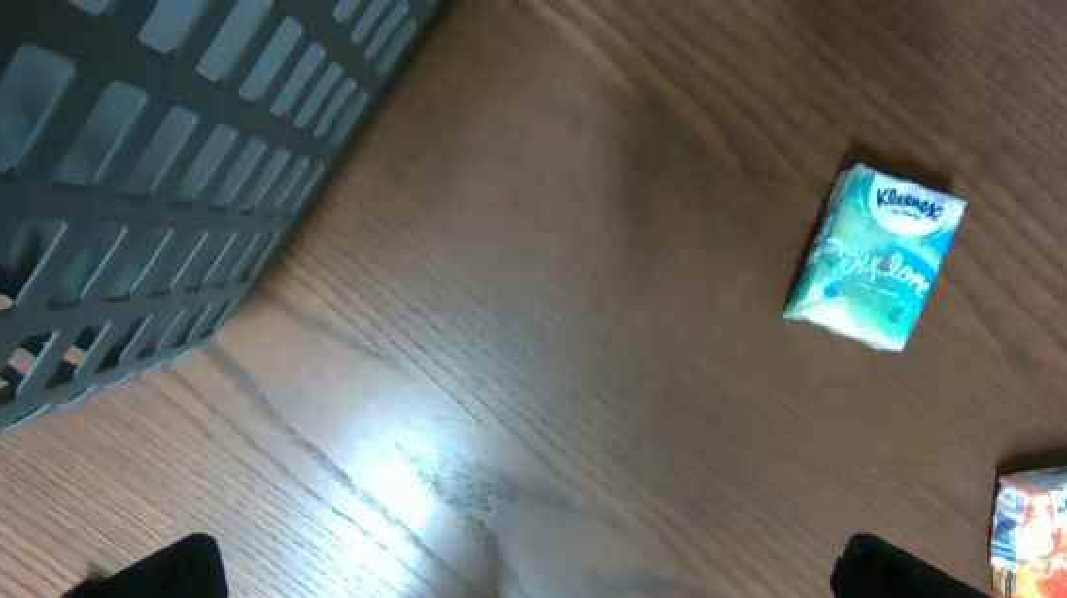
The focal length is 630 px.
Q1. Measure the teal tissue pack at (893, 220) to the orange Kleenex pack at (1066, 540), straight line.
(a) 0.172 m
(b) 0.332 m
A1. a

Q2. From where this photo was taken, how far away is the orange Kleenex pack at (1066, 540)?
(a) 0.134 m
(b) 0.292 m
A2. b

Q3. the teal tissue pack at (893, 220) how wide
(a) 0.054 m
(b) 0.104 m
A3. a

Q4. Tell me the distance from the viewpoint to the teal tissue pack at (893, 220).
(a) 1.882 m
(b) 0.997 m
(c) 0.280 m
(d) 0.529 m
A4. c

